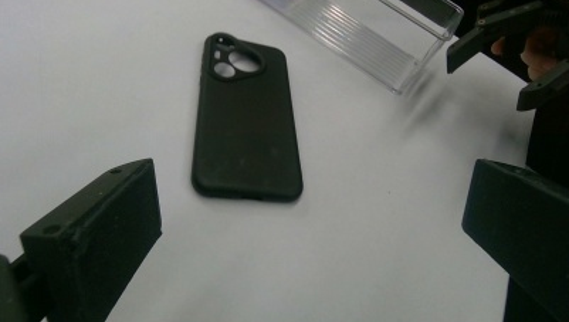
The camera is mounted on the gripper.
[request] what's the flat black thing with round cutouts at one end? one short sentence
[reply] It's a black phone case with camera cutouts.
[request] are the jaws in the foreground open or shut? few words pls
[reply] open, jaws wide apart
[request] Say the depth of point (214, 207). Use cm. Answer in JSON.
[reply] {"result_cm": 20.0}
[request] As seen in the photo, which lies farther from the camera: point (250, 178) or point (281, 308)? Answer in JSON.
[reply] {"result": "point (250, 178)"}
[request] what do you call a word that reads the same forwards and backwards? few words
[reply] a palindrome
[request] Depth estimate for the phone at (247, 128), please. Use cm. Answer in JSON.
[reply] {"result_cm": 23.4}
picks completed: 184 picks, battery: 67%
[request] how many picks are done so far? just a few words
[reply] 184 picks
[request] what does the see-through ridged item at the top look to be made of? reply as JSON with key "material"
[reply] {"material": "clear plastic"}
